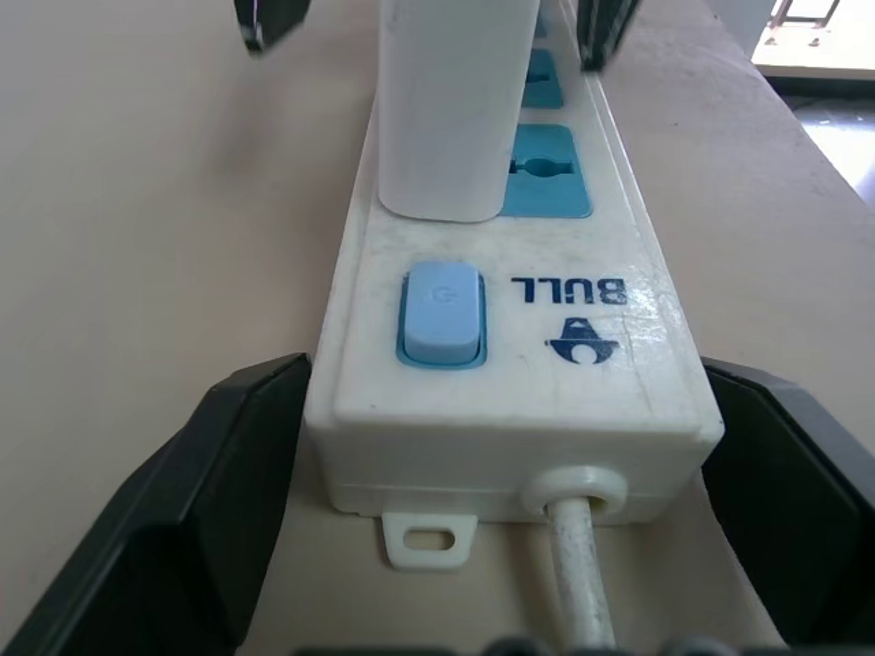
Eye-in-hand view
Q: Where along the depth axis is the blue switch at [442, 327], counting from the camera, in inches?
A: Approx. 3.0 in.
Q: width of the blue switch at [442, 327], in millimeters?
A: Approx. 12 mm.
